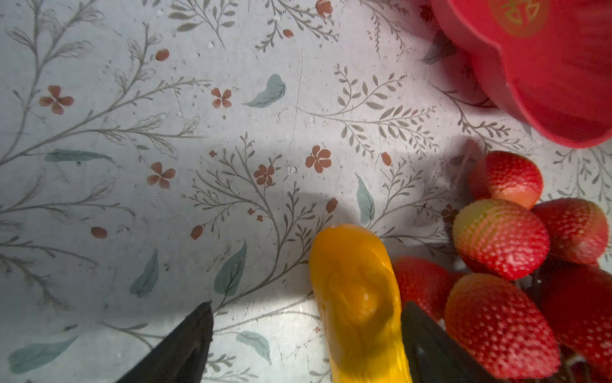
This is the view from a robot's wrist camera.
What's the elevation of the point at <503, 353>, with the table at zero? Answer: It's 6.6 centimeters up.
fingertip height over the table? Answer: The tips are 4.2 centimeters up.
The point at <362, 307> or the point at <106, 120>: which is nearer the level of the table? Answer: It's the point at <106, 120>.
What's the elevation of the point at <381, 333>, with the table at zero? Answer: It's 4.7 centimeters up.
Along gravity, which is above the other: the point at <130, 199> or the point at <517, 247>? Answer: It's the point at <517, 247>.
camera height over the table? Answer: It's 13.5 centimeters up.
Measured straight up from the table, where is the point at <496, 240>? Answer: Its height is 5.3 centimeters.
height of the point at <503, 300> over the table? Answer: It's 6.1 centimeters up.
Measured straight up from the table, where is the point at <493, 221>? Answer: It's 5.2 centimeters up.
